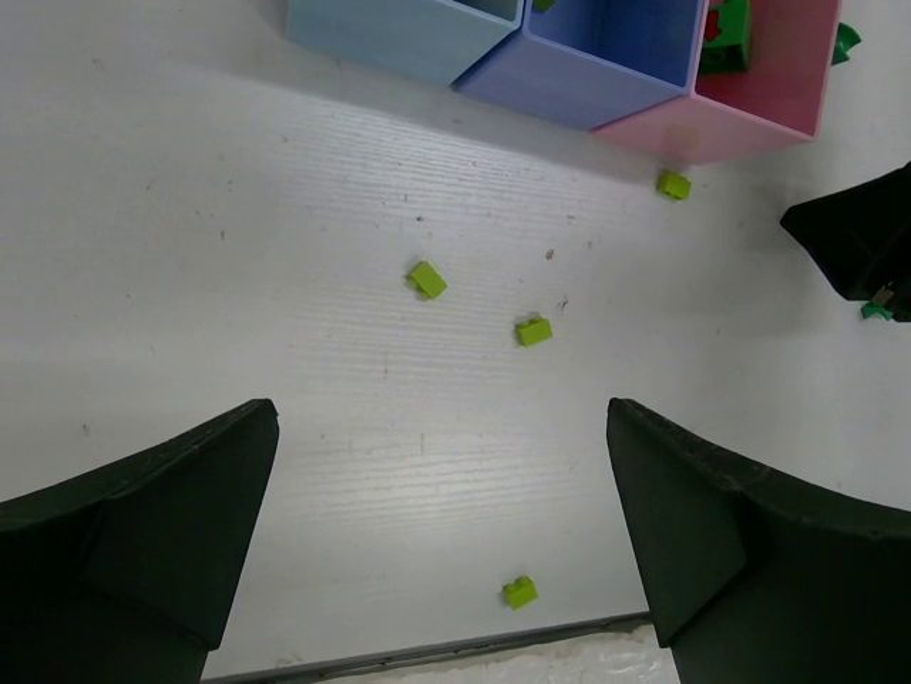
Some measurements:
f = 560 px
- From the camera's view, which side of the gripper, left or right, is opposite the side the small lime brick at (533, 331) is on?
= left
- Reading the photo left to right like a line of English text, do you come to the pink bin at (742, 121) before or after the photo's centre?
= after
